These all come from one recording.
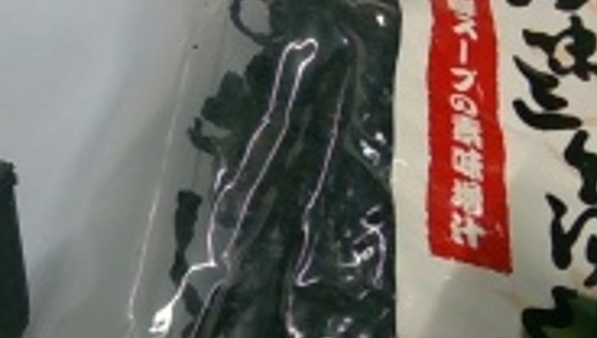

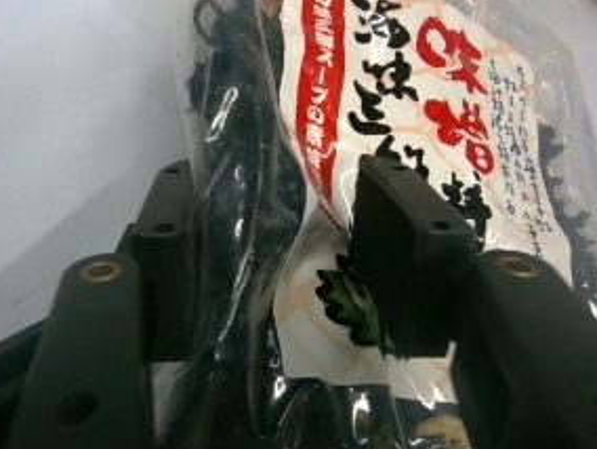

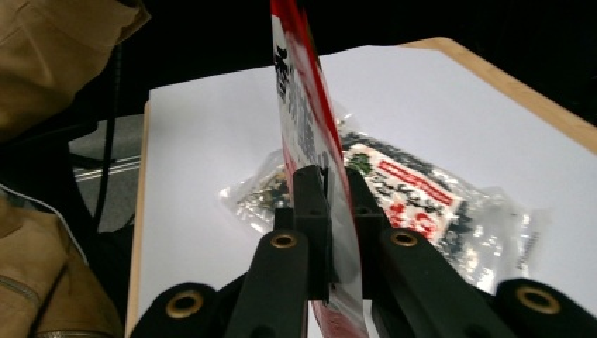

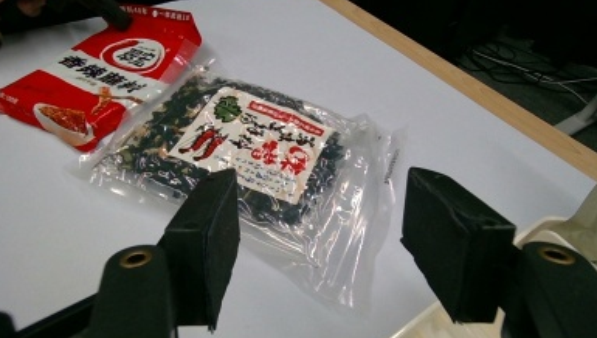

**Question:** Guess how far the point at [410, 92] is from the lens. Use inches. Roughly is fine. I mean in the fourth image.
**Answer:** 16 inches.

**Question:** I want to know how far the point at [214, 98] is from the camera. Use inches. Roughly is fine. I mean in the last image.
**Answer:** 13 inches.

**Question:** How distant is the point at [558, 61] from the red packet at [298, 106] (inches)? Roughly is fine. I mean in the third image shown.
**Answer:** 64 inches.

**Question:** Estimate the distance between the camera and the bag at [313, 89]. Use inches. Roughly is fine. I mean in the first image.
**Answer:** 4 inches.

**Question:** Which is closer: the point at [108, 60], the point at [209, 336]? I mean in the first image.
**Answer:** The point at [209, 336].

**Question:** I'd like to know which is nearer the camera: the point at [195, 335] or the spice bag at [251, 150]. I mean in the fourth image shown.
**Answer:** The point at [195, 335].

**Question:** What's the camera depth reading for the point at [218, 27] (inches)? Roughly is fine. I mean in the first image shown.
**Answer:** 5 inches.

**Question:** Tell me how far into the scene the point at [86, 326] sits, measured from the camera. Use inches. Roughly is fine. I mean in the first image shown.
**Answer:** 4 inches.

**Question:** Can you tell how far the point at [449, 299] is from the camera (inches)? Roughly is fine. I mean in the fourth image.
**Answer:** 3 inches.

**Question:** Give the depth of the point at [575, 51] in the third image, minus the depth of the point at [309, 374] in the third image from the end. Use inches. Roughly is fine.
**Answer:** 44 inches.

